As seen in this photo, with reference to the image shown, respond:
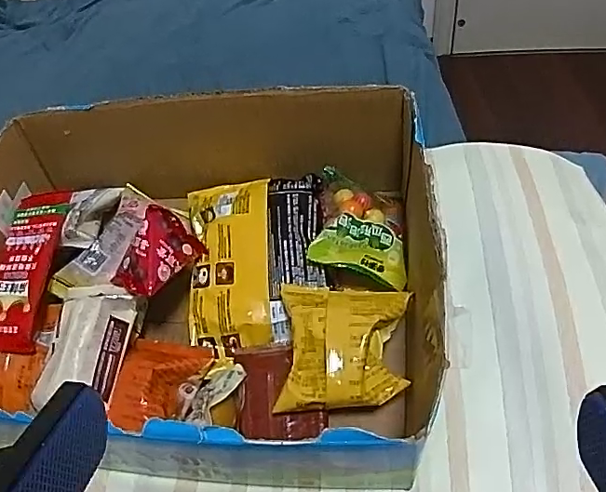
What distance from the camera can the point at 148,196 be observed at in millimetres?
536

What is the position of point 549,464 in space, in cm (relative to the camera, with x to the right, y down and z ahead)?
(16.5, 15.2, 34.1)

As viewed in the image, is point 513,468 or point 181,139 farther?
point 181,139

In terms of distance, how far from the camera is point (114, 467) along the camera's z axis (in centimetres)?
37.0

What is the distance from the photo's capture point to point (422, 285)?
1.216 feet

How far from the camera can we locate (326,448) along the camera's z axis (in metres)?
0.277

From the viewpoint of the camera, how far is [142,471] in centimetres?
36.6

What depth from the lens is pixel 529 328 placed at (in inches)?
15.86

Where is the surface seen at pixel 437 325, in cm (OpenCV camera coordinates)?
(7.6, 4.5, 31.2)

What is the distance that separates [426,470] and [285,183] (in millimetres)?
260

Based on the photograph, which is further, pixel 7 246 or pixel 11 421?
pixel 7 246

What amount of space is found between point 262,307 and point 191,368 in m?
0.070

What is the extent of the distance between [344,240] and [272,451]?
0.608ft

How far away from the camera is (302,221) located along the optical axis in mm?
451

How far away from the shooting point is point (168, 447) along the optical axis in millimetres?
296

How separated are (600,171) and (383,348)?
1.085ft

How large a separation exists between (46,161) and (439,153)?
38.3 centimetres

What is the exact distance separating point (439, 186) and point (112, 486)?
0.370m

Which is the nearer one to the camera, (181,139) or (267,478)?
(267,478)

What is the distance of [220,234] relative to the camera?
453mm

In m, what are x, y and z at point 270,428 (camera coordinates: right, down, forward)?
(-0.023, 0.123, 0.370)
